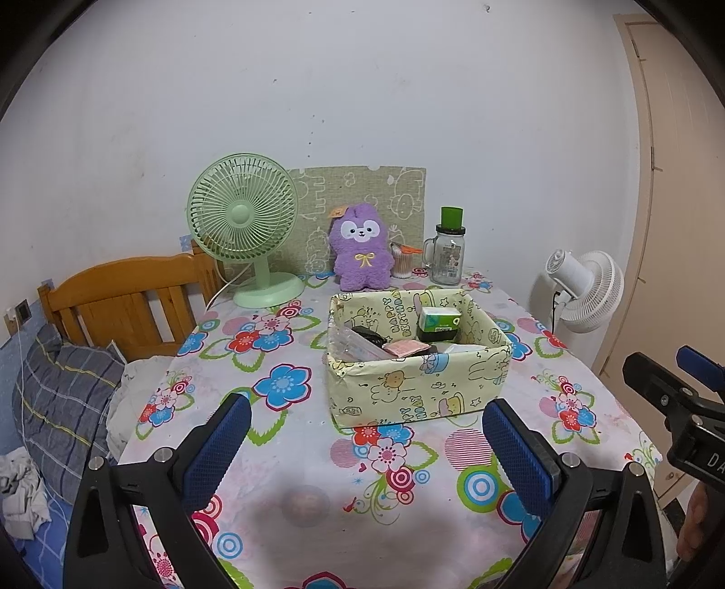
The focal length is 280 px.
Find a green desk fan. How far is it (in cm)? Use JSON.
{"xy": [247, 231], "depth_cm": 45.9}
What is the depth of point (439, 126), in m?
0.599
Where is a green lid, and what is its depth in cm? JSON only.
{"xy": [451, 218], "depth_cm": 59.4}
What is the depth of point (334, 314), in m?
0.341
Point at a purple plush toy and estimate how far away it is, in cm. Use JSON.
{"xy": [361, 253], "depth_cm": 61.5}
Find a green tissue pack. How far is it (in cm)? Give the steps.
Position in the image: (439, 322)
Edge pixels: (417, 324), (459, 326)
Apparent size = sqrt((459 - 417)**2 + (326 - 324)**2) = 42 px
Real size ~ 5.9 cm
Distance from the camera = focal length * real size / apparent size = 280 * 5.9 / 42 = 39.3 cm
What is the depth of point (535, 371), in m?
0.371
